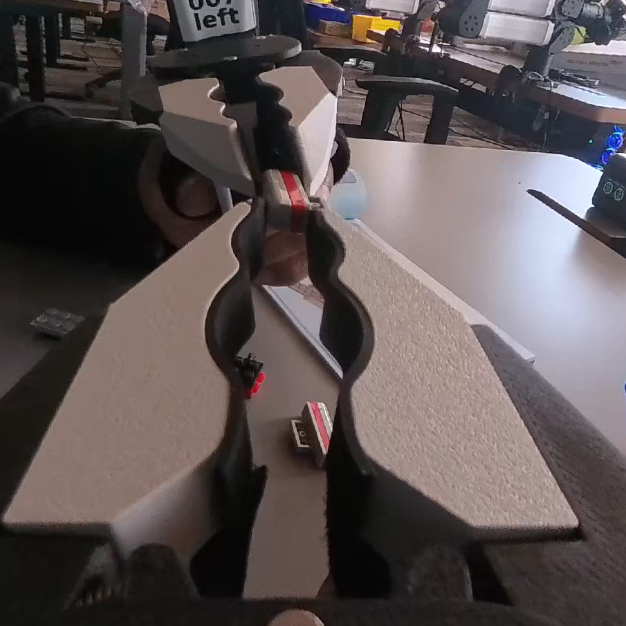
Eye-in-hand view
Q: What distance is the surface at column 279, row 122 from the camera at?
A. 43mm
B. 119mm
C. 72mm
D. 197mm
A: D.
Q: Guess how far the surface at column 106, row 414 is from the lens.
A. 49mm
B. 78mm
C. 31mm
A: B.
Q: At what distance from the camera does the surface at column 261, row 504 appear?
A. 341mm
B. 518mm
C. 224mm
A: C.
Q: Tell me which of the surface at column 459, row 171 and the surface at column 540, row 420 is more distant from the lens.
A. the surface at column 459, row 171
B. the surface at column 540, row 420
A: A.
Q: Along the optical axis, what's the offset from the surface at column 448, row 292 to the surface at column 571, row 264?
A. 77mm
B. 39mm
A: A.
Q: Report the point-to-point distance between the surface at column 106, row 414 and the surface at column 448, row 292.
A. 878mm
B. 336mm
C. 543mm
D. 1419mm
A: B.
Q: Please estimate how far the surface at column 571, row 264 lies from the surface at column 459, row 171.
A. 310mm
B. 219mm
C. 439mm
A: B.
